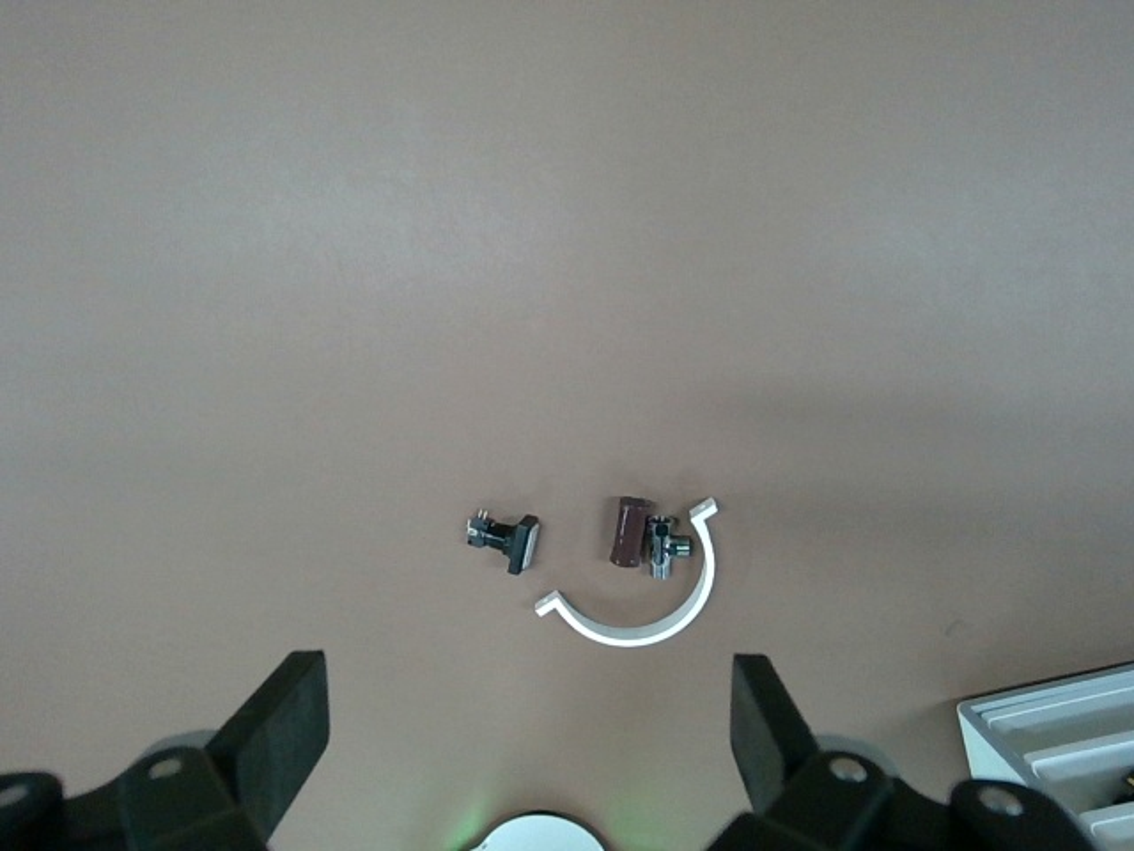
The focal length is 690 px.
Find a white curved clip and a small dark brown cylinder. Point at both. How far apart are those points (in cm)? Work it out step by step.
White curved clip: pixel (621, 637), depth ≈ 66.2 cm
Small dark brown cylinder: pixel (635, 509), depth ≈ 63.1 cm
Offset across the image ≈ 12.7 cm
Depth offset = 66.2 - 63.1 = 3.1 cm
Distance = √(offset across the image² + depth offset²) = √(12.7² + 3.1²) = 13.1 cm
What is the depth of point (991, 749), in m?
0.61
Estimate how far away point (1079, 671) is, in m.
0.67
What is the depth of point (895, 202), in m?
0.59
